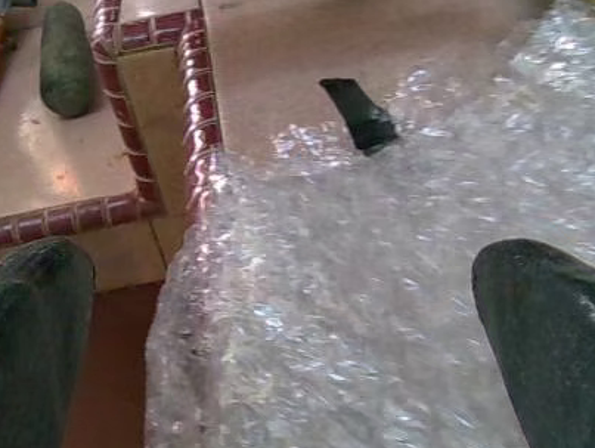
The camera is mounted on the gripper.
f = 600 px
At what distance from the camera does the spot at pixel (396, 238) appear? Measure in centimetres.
14.3 cm
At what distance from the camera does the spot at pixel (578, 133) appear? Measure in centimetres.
14.5 cm
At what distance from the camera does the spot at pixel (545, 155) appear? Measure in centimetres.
14.5 cm
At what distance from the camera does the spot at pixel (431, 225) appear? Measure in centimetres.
14.3 cm
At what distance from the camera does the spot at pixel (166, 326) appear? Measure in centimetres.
15.7 cm
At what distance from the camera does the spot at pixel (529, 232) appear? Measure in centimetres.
13.1 cm
